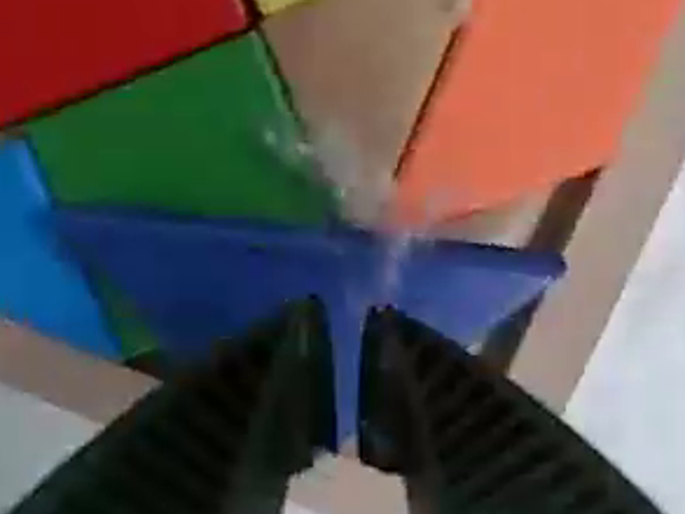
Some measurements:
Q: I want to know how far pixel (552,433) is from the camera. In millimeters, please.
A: 109
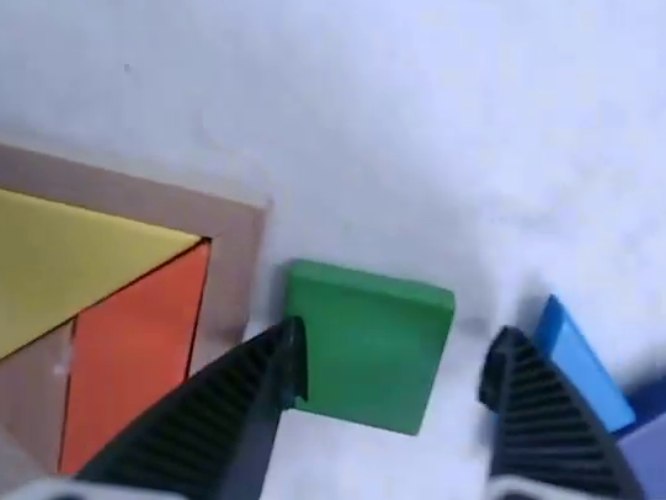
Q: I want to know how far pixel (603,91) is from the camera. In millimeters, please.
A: 119
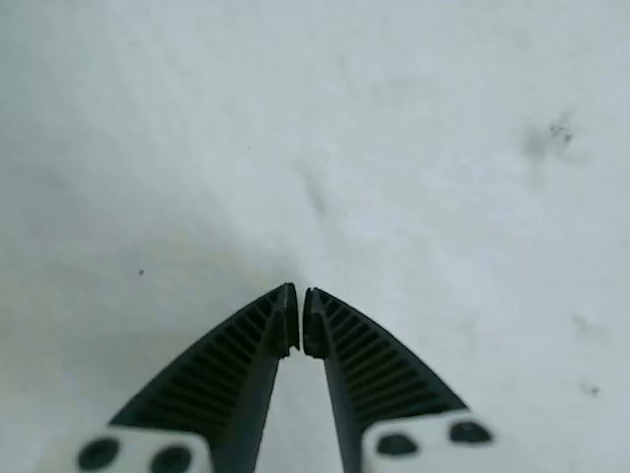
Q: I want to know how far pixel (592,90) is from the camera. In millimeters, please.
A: 129
